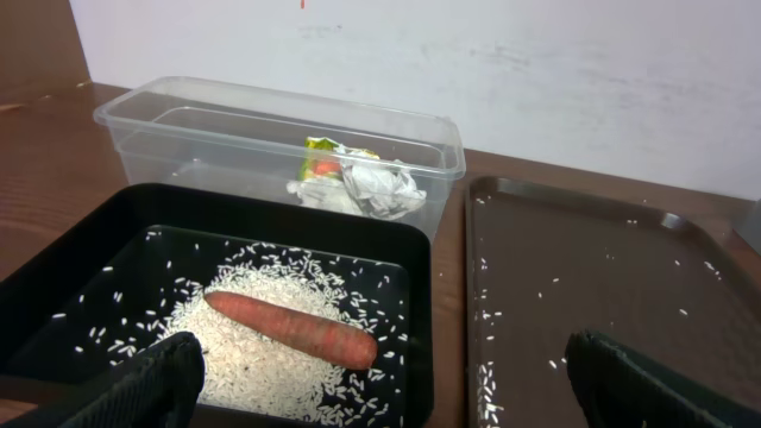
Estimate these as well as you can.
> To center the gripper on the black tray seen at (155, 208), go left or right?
left
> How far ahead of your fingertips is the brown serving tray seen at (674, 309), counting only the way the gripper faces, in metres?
0.214
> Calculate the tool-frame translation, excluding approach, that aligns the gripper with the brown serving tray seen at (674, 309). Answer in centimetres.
right: 27.5, down: 16.7
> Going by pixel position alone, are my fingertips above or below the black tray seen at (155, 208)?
below
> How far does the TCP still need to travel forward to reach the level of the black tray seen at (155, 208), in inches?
9.6
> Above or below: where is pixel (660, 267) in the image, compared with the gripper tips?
above
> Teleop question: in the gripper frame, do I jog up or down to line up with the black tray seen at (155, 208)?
down
